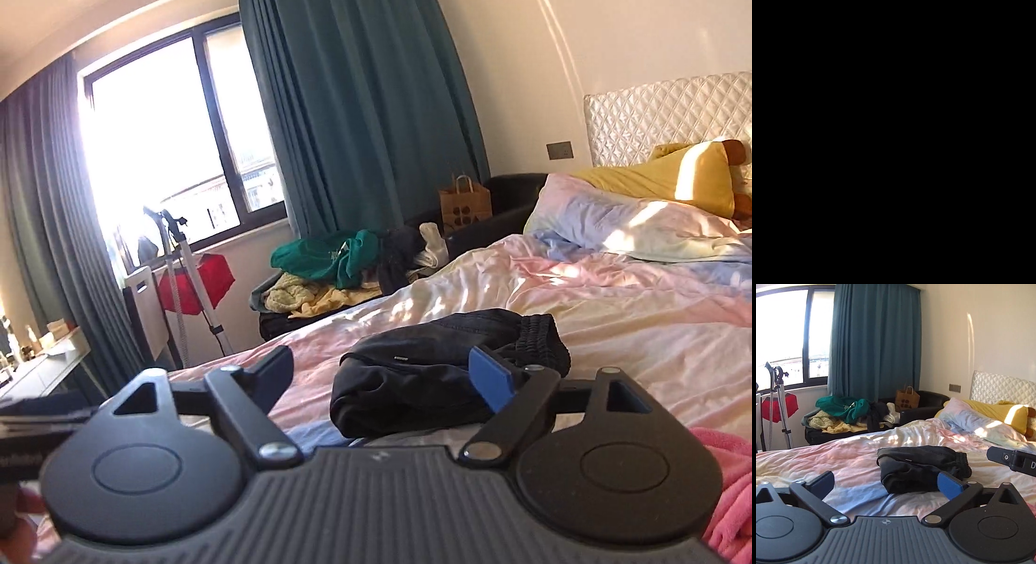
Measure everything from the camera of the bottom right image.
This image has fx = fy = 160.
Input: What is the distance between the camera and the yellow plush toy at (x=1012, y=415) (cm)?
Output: Roughly 97.1 centimetres.
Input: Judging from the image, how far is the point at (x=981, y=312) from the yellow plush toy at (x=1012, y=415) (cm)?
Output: I get 111.4 centimetres.
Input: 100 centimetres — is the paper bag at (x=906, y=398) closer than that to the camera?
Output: No
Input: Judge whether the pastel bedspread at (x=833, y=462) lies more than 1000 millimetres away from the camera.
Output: No
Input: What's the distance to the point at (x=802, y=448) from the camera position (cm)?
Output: That's 71.7 centimetres.
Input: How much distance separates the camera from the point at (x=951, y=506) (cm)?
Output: Looks like 7.0 centimetres.
